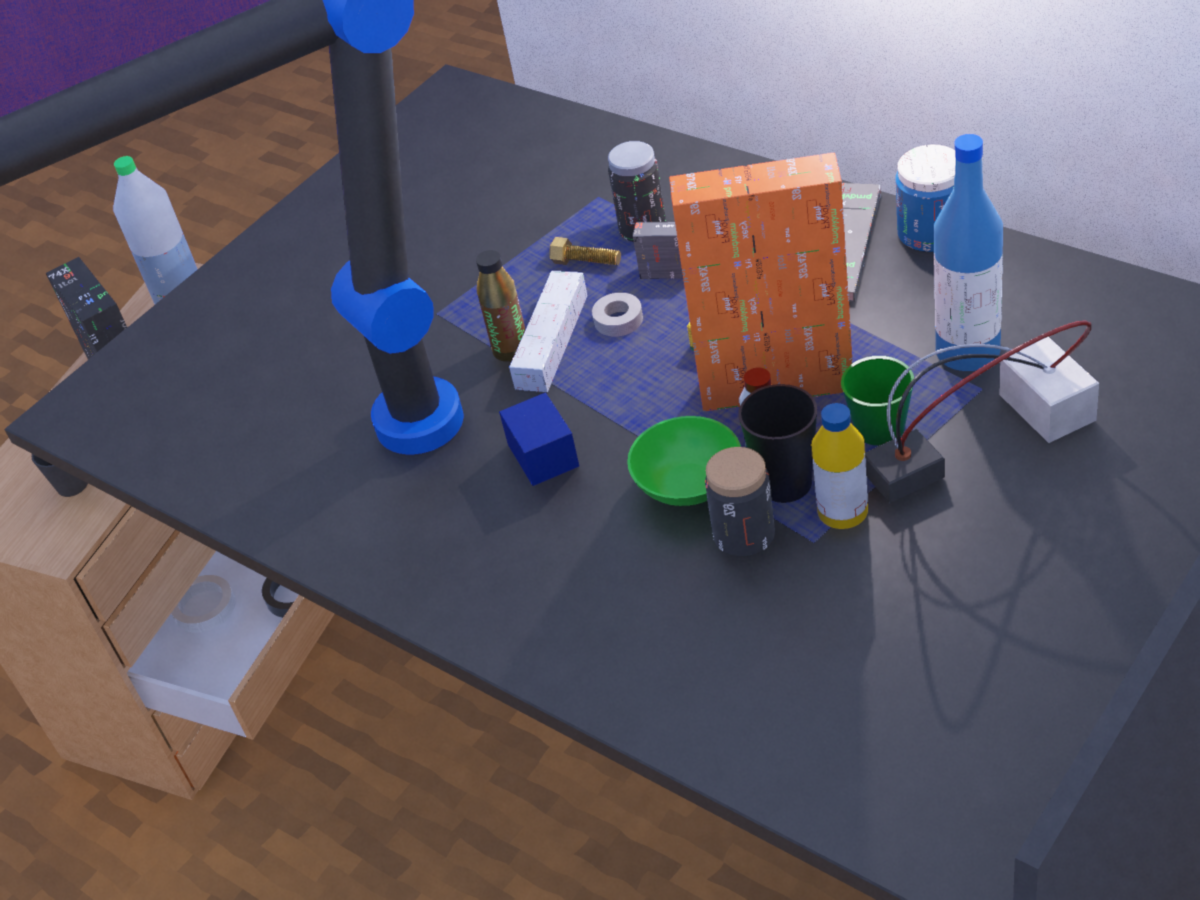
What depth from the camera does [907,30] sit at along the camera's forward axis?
7.466 ft

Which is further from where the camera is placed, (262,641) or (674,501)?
(262,641)

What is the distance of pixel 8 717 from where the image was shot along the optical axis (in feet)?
10.141

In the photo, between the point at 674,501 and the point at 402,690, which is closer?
the point at 674,501

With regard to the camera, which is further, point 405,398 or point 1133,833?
point 405,398

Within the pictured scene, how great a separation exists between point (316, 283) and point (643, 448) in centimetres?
60.9

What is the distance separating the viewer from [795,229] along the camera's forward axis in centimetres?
184.5

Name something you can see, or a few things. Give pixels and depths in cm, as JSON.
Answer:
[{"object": "box", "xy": [765, 275], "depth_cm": 188.8}, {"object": "cup", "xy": [786, 452], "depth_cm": 184.0}]

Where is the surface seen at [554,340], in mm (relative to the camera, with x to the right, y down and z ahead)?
(-56, -135, 2105)

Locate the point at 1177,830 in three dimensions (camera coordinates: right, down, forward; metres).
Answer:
(0.628, 0.413, 1.853)

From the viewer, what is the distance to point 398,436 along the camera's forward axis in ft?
6.678

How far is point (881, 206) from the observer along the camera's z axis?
2.256 meters

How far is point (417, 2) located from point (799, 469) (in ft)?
10.335

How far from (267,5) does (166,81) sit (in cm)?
12.7

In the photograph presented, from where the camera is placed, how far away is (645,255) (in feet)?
7.195

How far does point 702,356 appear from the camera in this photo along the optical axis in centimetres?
196.9

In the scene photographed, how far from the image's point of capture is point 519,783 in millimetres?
2825

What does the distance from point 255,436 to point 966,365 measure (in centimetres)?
87.2
